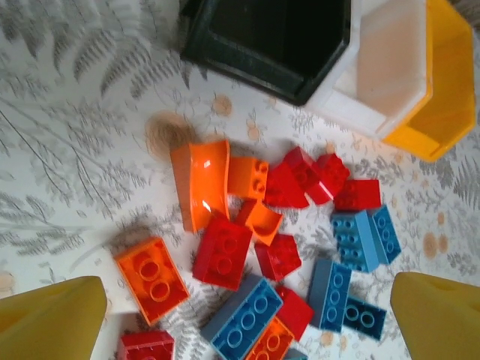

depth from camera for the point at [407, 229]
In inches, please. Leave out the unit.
16
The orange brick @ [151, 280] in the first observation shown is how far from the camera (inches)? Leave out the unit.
8
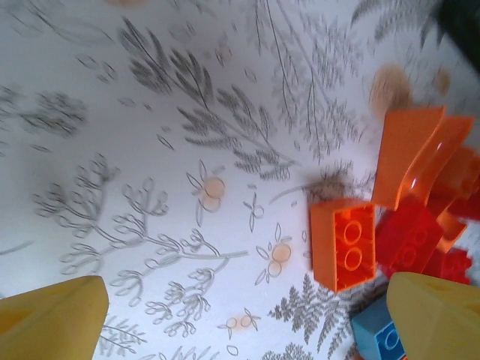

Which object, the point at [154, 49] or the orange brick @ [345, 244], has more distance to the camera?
orange brick @ [345, 244]
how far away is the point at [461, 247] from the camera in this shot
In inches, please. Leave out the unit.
10
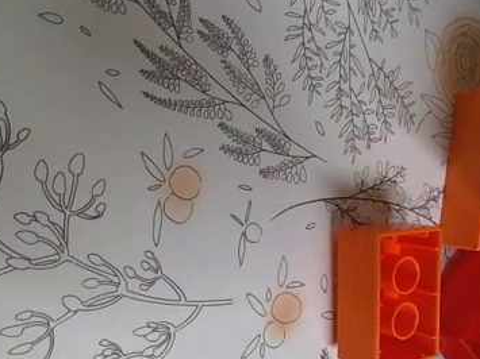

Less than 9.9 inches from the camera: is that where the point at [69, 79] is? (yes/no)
yes
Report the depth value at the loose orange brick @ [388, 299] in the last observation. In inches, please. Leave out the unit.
7
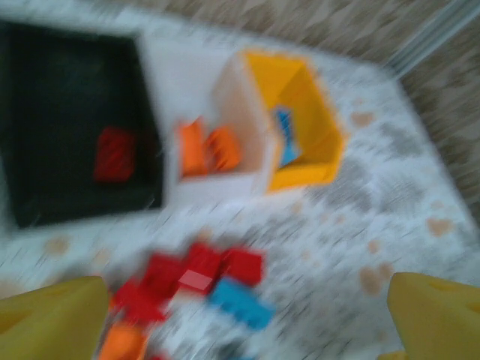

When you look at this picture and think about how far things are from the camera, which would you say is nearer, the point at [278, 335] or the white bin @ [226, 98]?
point at [278, 335]
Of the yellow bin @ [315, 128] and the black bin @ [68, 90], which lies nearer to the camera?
black bin
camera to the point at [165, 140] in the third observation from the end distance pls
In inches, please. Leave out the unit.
5
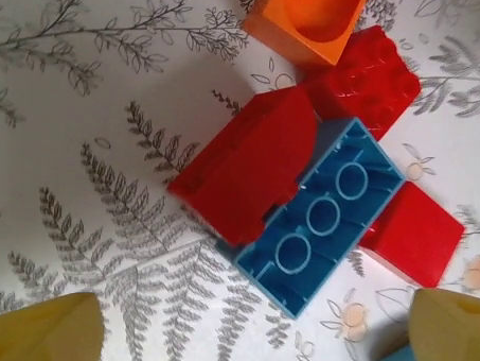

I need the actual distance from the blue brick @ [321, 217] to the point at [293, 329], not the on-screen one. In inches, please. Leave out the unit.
2
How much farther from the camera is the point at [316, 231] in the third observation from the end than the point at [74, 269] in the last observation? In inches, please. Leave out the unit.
2
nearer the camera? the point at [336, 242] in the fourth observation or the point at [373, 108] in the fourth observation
point at [336, 242] in the fourth observation
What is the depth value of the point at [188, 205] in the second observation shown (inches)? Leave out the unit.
6
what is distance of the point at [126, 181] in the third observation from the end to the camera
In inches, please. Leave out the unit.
6
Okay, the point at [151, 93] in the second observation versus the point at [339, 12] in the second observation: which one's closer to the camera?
point at [151, 93] in the second observation
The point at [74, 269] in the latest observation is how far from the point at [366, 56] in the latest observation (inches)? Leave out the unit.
5
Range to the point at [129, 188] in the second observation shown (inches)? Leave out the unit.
5
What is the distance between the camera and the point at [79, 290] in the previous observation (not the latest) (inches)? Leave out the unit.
3
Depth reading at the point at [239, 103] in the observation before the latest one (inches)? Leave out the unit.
14
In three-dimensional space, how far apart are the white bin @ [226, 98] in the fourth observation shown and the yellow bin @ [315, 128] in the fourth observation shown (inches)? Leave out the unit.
5
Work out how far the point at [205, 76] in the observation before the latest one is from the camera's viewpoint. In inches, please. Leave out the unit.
15
